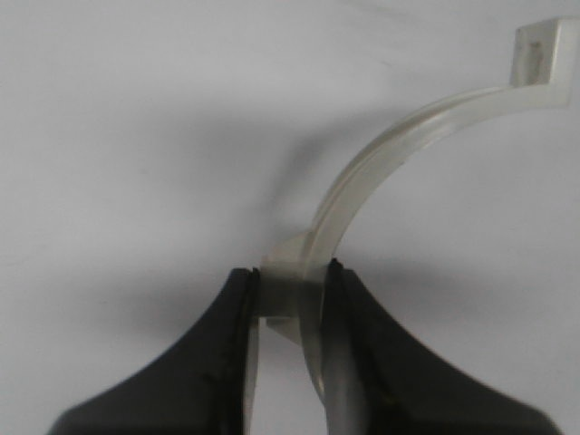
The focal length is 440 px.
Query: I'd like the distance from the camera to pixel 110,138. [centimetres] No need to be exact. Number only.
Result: 19
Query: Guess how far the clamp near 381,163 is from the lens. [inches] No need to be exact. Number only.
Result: 5
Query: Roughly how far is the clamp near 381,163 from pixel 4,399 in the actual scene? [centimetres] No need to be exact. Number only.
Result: 19
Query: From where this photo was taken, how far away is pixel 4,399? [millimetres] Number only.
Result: 189
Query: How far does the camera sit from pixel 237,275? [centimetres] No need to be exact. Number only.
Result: 12
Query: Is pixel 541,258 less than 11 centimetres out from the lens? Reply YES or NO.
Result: NO
